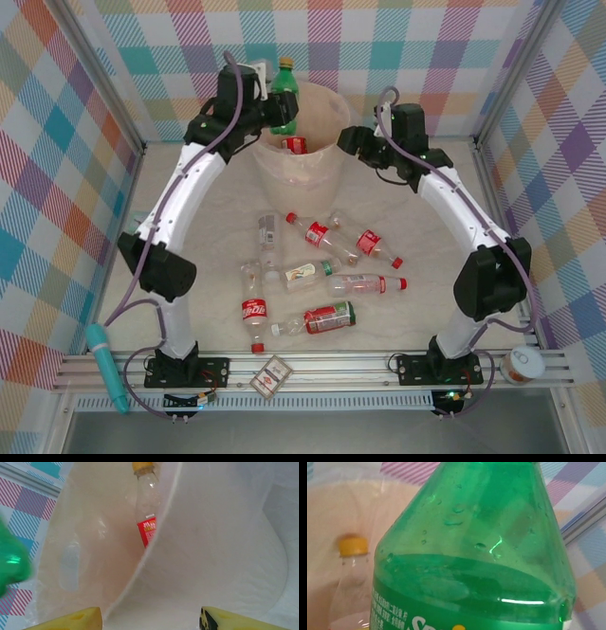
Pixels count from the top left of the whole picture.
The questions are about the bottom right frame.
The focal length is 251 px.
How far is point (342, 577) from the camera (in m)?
0.270
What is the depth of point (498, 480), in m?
0.062
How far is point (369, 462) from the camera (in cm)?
35.1
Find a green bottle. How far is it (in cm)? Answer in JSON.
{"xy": [470, 584], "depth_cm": 4.9}
